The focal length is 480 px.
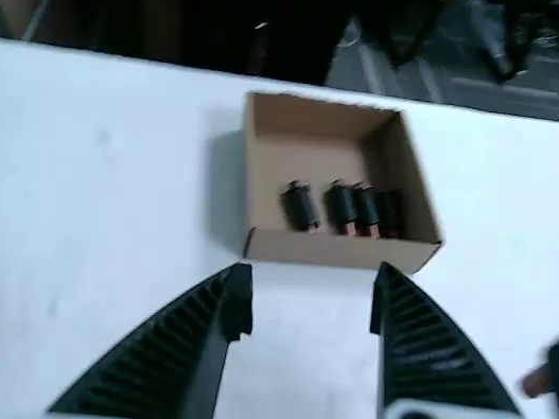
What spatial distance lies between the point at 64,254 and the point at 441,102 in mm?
1509

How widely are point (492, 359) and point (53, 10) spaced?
1338 millimetres

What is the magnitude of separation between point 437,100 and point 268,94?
1342 mm

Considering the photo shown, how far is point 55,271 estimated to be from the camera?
351 millimetres

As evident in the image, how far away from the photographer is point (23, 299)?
13.20 inches

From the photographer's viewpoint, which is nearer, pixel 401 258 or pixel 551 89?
pixel 401 258

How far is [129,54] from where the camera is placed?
1524 mm

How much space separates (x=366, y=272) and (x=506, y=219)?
0.169m

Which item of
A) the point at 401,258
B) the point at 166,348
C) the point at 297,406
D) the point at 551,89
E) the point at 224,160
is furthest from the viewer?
the point at 551,89

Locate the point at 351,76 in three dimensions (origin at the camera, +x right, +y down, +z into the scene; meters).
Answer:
(0.246, -0.452, 1.622)

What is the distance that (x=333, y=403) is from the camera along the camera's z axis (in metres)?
0.337

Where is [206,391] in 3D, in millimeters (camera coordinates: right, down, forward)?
(-15, 38, 100)

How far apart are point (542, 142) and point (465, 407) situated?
1.836ft

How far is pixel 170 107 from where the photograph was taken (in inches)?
18.48

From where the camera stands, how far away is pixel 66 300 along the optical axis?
0.340 meters

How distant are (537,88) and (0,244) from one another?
6.220 ft

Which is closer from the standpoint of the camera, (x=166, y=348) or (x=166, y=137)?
(x=166, y=348)

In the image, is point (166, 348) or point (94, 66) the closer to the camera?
point (166, 348)

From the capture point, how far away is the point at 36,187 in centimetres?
38.7

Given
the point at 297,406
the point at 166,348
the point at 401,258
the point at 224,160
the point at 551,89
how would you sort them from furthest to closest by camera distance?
the point at 551,89
the point at 224,160
the point at 401,258
the point at 297,406
the point at 166,348

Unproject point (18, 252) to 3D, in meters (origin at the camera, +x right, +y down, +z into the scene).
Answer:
(-0.191, 0.032, 0.353)

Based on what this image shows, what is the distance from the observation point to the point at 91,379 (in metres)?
0.089

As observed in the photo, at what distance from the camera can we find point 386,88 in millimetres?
1621
